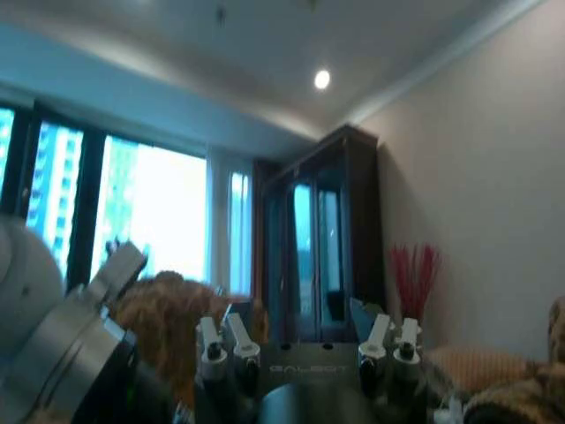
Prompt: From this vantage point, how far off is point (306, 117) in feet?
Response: 10.4

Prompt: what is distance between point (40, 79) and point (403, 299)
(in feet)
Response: 10.0

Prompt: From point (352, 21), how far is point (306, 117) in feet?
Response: 3.6

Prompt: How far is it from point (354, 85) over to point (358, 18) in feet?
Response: 2.2

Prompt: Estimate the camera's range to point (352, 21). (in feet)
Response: 7.0

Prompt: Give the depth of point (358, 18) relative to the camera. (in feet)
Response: 6.9

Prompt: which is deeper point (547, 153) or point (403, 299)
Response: point (403, 299)

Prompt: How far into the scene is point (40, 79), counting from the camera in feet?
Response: 7.2

